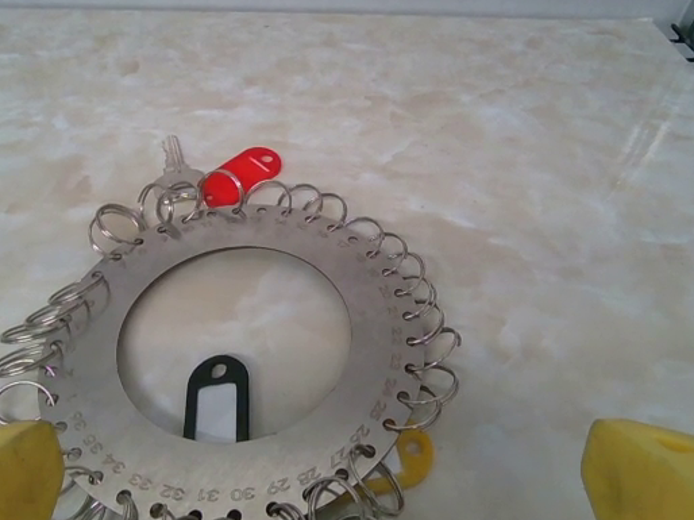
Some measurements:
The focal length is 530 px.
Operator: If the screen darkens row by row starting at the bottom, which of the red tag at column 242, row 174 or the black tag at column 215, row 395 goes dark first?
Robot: the black tag
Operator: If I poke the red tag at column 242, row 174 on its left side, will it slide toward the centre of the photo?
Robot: yes
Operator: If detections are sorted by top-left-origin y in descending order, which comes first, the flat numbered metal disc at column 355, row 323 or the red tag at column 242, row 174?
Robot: the flat numbered metal disc
